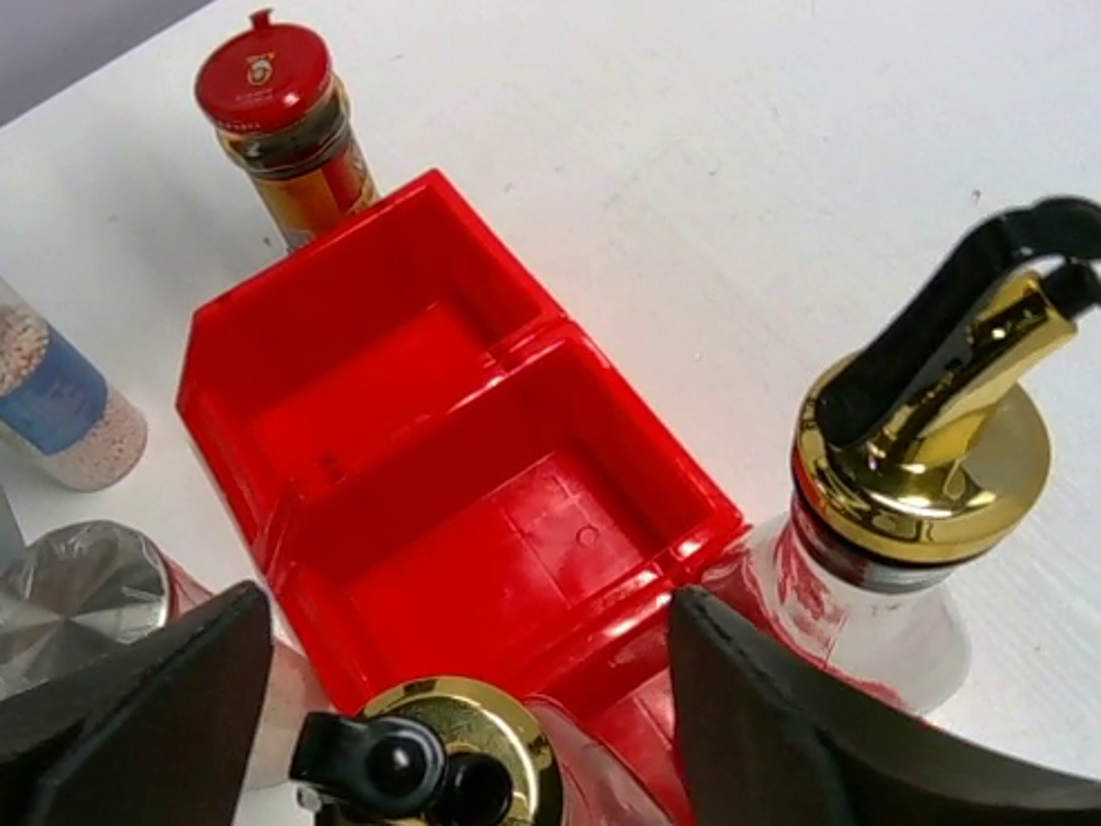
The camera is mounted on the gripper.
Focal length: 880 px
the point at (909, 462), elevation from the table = 27.2cm
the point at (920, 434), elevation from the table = 27.8cm
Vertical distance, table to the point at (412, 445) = 7.7cm
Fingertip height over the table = 25.1cm
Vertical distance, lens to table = 39.0cm
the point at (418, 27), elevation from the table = 0.0cm
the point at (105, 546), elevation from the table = 15.3cm
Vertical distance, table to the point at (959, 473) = 27.0cm
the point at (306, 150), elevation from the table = 10.6cm
